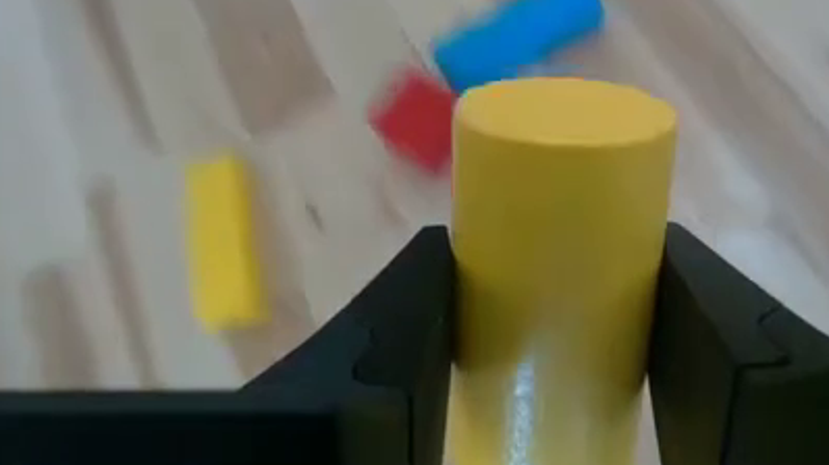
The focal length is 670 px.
From the camera's view, which side of the yellow block at pixel (223, 239) faces away from the red block at pixel (412, 119), left or right, so a sideways reach there won't hit the red block at pixel (412, 119)?
left
After releasing the yellow block at pixel (223, 239), which way in the camera image should the wrist move to get to the red block at pixel (412, 119), right or left?
right
